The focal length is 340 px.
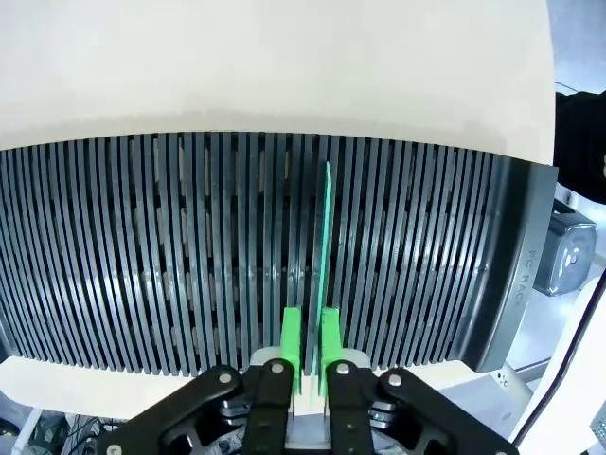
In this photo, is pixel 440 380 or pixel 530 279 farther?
pixel 440 380

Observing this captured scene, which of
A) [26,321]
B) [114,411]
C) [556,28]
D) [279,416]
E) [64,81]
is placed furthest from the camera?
[556,28]

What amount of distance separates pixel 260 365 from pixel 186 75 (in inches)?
7.03

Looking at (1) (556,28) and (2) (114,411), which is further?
(1) (556,28)

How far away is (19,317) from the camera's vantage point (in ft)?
0.663

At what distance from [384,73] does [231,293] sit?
18.0 cm

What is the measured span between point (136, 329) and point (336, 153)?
18.3 centimetres

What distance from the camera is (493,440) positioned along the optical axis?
0.065 metres

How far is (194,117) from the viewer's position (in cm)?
20.0

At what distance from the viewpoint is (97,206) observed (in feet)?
0.609

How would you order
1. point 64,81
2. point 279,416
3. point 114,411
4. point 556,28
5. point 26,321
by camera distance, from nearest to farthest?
point 279,416, point 64,81, point 26,321, point 114,411, point 556,28

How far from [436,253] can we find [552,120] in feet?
0.561

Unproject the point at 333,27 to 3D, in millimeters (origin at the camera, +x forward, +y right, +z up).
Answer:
(191, 20, 136)

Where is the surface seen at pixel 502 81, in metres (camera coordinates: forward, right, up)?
(0.214, 0.157, 0.122)

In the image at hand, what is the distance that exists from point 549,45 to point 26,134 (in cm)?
43.2

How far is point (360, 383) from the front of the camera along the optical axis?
3.74 inches

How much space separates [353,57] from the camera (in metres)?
0.200

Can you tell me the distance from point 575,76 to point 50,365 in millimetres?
1986

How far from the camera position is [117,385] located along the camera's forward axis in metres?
0.260

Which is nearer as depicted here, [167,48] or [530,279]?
[167,48]

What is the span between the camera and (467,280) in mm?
242

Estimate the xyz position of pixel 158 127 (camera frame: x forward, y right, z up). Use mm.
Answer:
(199, -94, 71)

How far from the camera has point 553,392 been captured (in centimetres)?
37.0
